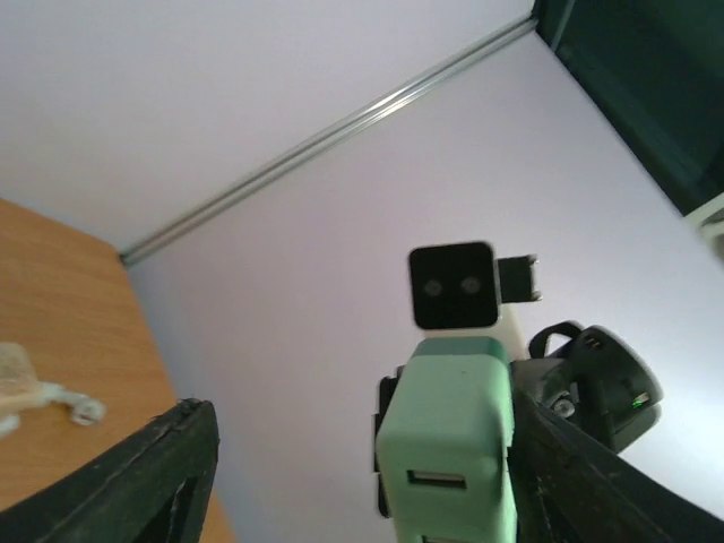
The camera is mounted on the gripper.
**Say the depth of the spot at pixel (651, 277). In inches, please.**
28.9 inches

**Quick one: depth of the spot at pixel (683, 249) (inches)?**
29.0 inches

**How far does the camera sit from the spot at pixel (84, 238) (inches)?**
29.9 inches

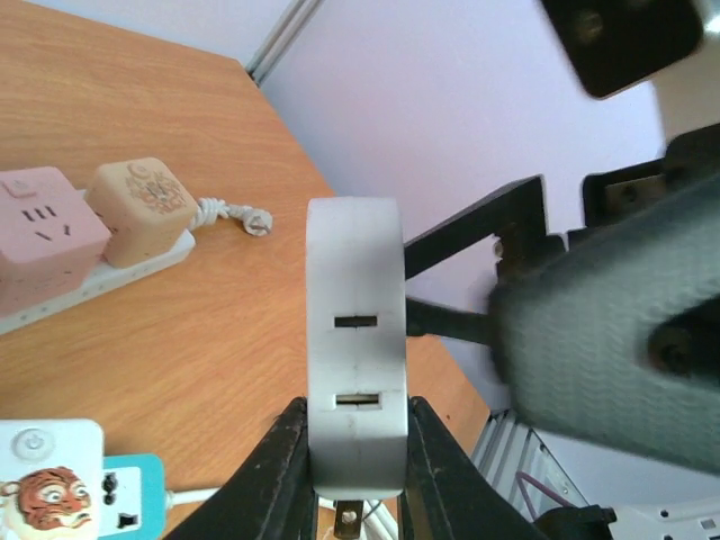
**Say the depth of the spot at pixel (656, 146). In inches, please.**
21.4 inches

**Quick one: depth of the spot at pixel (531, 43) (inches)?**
23.0 inches

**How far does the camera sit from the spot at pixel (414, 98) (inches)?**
26.5 inches

